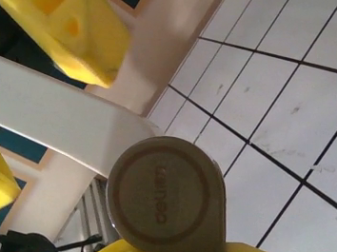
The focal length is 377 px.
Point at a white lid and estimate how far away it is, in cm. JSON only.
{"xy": [34, 107], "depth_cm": 10.1}
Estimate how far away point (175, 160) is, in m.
0.078
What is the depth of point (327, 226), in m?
0.273
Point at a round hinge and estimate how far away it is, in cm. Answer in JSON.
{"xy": [165, 198], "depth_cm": 7.8}
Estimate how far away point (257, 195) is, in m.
0.350
